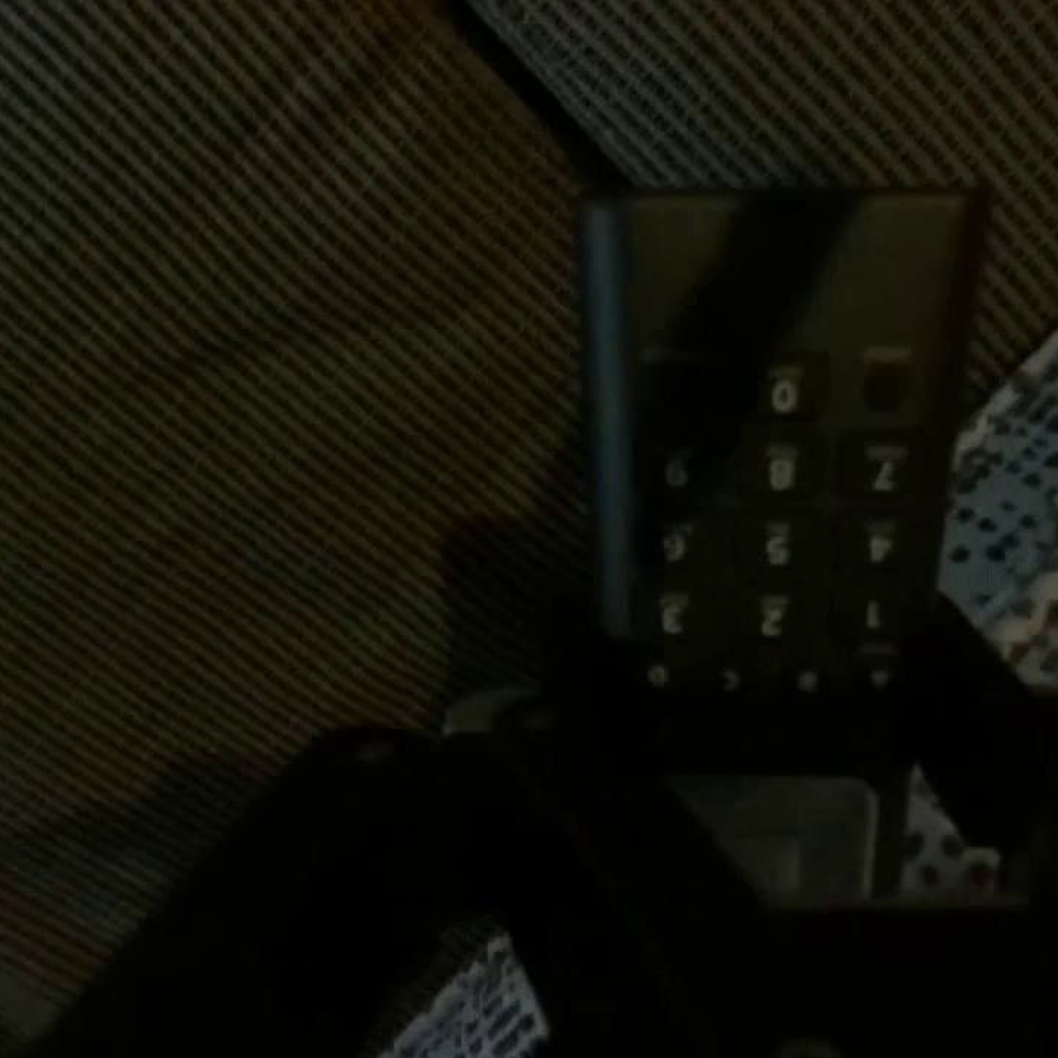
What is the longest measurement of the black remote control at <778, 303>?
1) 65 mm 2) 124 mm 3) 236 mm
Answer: 1
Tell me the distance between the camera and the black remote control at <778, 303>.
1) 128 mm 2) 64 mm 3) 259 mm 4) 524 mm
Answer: 1
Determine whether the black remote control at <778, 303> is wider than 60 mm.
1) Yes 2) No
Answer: 2
